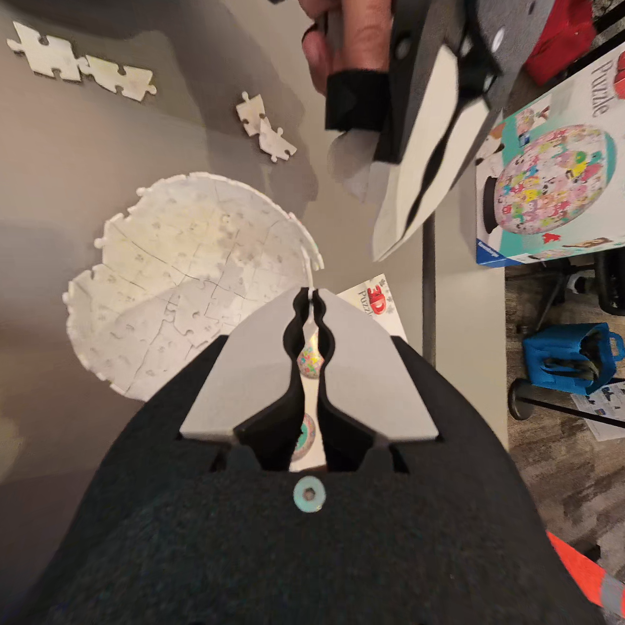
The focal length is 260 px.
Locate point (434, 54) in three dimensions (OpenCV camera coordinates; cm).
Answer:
(4.6, -9.7, 9.8)

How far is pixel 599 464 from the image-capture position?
2.009 m

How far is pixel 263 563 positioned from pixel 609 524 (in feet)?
11.371

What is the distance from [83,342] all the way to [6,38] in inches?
8.57

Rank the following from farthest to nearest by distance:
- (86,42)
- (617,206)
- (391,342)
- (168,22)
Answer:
(617,206) → (168,22) → (86,42) → (391,342)

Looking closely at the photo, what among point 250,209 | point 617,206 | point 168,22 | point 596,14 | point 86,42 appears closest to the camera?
point 250,209

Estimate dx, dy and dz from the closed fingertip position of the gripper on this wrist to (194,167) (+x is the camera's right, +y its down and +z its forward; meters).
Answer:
(-0.098, -0.111, 0.076)

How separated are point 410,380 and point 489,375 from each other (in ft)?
1.282

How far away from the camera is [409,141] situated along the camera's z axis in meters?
0.113

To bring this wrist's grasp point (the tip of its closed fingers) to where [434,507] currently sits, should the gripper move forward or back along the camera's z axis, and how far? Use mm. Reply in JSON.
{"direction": "back", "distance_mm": 96}

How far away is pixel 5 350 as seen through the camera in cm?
16.6

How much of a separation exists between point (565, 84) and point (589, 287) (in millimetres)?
2261

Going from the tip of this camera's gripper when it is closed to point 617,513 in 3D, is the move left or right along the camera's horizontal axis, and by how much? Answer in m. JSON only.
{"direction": "right", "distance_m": 2.460}

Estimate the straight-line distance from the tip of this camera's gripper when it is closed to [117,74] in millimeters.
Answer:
229

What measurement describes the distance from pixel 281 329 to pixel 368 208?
0.250 meters

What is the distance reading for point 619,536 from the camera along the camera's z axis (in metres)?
2.111

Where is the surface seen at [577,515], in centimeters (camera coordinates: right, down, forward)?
(184.8, 141.5, 182.5)

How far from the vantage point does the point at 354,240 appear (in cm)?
28.9

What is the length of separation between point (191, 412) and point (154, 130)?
23.9cm

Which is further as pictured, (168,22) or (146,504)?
(168,22)

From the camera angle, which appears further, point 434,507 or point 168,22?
point 168,22

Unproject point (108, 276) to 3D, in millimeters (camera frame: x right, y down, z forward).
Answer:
(-121, -22, 155)

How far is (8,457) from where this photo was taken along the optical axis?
164mm

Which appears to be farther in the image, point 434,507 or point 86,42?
point 86,42

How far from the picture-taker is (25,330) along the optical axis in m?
0.170

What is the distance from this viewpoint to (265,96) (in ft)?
0.820

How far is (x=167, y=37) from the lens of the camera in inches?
8.41
